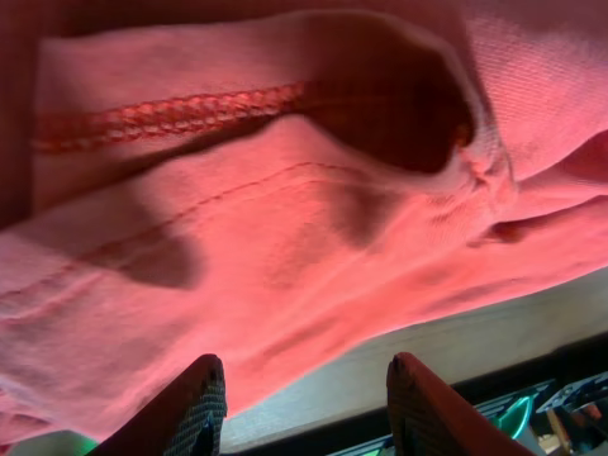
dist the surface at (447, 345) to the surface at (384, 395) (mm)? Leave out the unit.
70
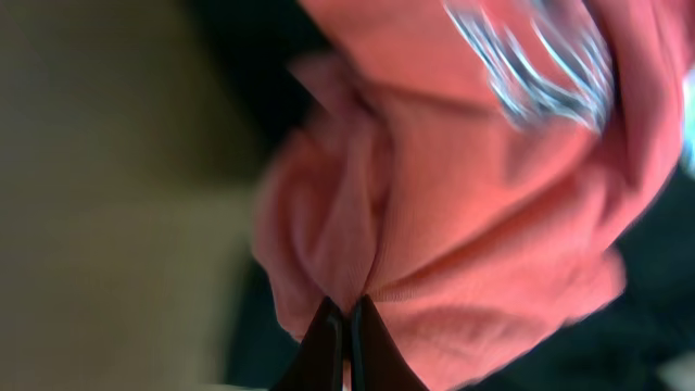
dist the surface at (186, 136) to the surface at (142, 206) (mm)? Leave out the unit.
47
